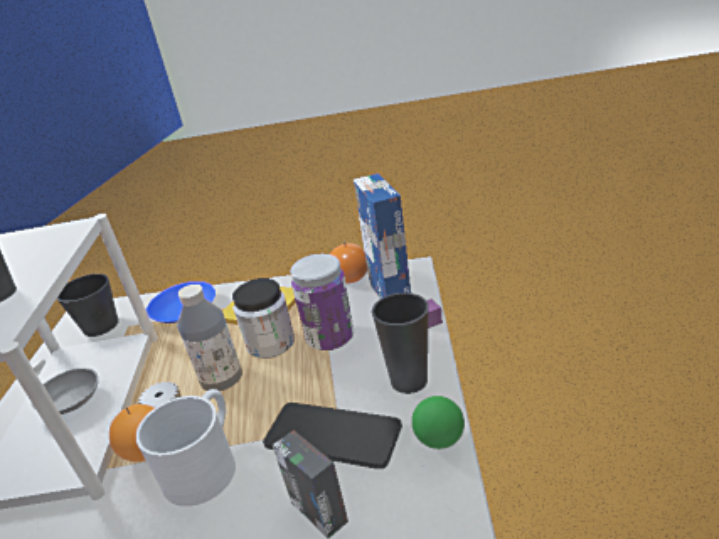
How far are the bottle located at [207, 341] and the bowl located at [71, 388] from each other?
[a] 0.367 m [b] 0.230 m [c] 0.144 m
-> [b] 0.230 m
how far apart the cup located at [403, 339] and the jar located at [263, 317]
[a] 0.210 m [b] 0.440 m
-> [a] 0.210 m
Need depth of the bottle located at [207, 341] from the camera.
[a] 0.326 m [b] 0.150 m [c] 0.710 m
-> [c] 0.710 m
